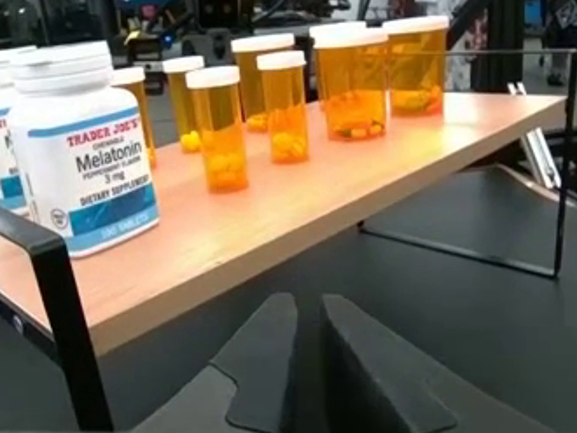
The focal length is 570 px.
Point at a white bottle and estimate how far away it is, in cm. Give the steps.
Pixel: (74, 116)
Endpoints: (60, 47), (100, 248)
Size in the image = sqrt((100 - 60)^2 + (248 - 47)^2) = 205 px
Real size: about 8.2 cm
Depth = focal length * real size / size in the image = 570 * 8.2 / 205 = 22.8 cm
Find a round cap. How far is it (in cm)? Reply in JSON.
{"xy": [275, 61], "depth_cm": 31.2}
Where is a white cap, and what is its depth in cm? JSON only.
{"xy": [217, 75], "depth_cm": 27.7}
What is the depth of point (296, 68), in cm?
31.6
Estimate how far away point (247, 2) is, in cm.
57.9
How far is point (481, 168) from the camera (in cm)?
74.1
